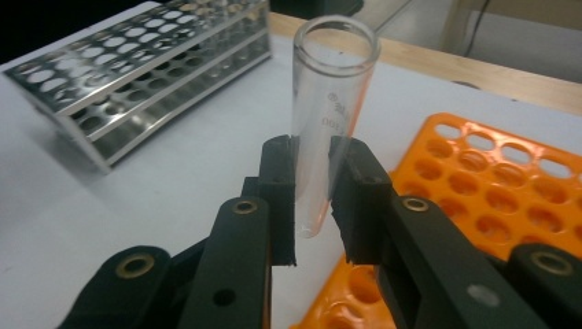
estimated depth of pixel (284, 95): 33.7 centimetres
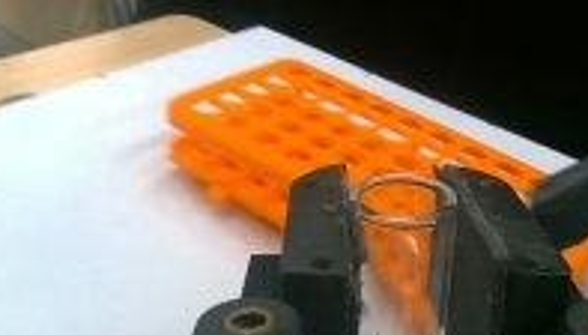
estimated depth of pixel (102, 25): 192.0 centimetres
